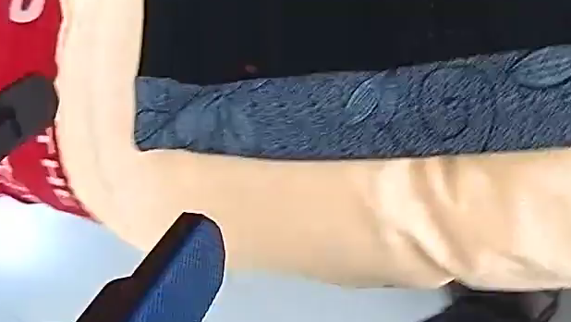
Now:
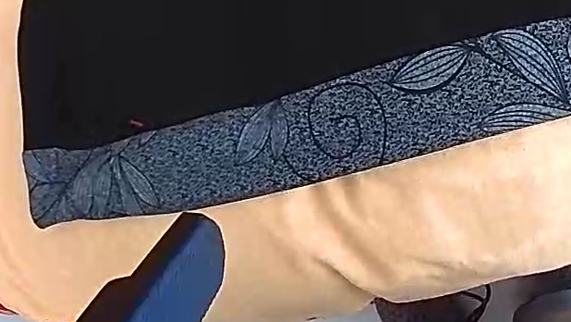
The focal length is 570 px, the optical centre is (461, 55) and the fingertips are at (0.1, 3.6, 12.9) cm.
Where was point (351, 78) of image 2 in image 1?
[469, 61]
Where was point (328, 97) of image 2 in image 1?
[443, 76]
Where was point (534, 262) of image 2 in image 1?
out of view
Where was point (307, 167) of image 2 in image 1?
[409, 141]
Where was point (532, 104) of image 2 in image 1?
out of view
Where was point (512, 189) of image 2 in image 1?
out of view
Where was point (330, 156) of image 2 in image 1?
[434, 135]
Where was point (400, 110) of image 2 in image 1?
[512, 102]
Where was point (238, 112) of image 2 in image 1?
[352, 75]
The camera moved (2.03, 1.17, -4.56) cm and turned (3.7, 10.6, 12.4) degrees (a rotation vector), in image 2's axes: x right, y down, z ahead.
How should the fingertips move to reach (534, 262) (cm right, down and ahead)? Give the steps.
Same point in image 1: out of view, so can't triangulate
Depth ≈ 36.7 cm
Right of the camera ≈ 5.0 cm
Down from the camera ≈ 14.0 cm
From the fingertips = (right, down, depth) - fingertips = (5.0, 14.0, 36.7) - (0.1, 3.6, 12.9) = (4.9, 10.4, 23.8) cm
Would closing now pinch that exact spot? no
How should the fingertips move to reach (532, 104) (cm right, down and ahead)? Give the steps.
Same point in image 1: out of view, so can't triangulate
Depth ≈ 32.2 cm
Right of the camera = (x - centre x) · depth / focal length = (532 - 461) · 32.2 / 570 = 4.0 cm
Down from the camera = (y - centre y) · depth / focal length = (104 - 55) · 32.2 / 570 = 2.8 cm
From the fingertips = (right, down, depth) - fingertips = (4.0, 2.8, 32.2) - (0.1, 3.6, 12.9) = (3.9, -0.8, 19.3) cm
Would closing now pinch that exact spot? no
